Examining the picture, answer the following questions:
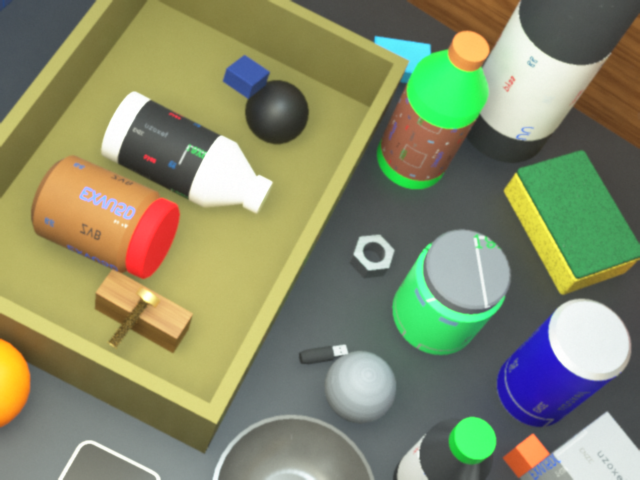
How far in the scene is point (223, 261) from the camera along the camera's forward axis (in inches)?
35.76

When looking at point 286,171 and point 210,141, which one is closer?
point 210,141

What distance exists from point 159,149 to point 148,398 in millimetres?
213

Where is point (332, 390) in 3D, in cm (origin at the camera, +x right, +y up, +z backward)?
(1.0, -11.7, -83.6)

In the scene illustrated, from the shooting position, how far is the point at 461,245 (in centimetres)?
85.3

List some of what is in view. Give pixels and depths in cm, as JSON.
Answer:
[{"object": "bottle", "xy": [450, 452], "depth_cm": 76.1}, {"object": "nut", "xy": [376, 247], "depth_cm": 93.9}]

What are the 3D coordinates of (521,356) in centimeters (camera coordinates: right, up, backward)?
(16.1, -9.3, -85.9)

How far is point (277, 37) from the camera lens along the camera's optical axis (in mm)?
990

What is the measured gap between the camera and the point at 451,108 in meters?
0.88

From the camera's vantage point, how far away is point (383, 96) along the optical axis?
0.93m

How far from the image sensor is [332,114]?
1.00 m

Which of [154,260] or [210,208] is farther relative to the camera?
[210,208]

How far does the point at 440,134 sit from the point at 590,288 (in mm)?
208

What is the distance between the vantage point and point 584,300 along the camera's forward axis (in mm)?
825

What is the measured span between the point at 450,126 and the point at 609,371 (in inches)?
9.45

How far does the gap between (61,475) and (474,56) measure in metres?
0.45

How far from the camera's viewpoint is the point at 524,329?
0.94m

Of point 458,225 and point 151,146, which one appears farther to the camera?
point 458,225
